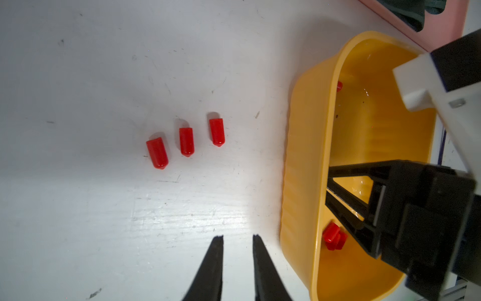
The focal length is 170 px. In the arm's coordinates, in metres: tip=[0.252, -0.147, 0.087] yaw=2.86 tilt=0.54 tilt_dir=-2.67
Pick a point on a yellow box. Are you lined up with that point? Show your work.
Yellow box: pixel (354, 126)
Where the gripper would land: (207, 194)
Gap right in the picture ~ 0.200 m
Gap up in the picture ~ 0.062 m
Picture right, in the arm's axes = (cos(yaw), sin(yaw)) = (cos(2.86), sin(2.86)) = (-0.961, 0.278)
Picture up, in the arm's axes = (-sin(yaw), cos(yaw)) = (-0.278, -0.961)
Move = gap right * picture right + gap up * picture up = 0.200 * (-0.961, 0.278) + 0.062 * (-0.278, -0.961) = (-0.209, -0.004) m
New position = tip + move = (0.252, -0.147) + (-0.209, -0.004) = (0.043, -0.151) m
Distance to move = sqrt((-0.209)**2 + (-0.004)**2) = 0.209 m
Lined up (within 0.02 m)? 0.209 >= 0.02, so no
